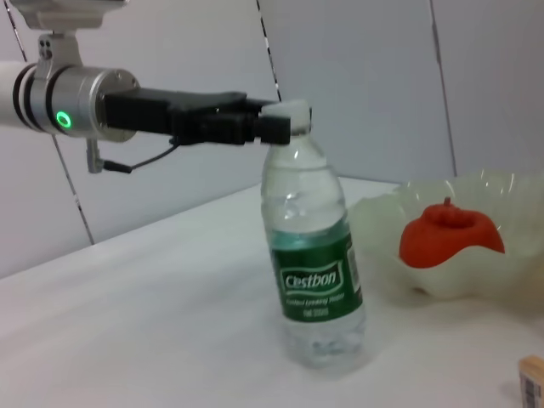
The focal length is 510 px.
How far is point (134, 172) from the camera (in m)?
0.876
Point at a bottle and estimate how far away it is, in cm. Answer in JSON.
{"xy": [307, 227], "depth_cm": 32.7}
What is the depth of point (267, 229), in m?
0.345
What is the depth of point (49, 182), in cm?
81.3
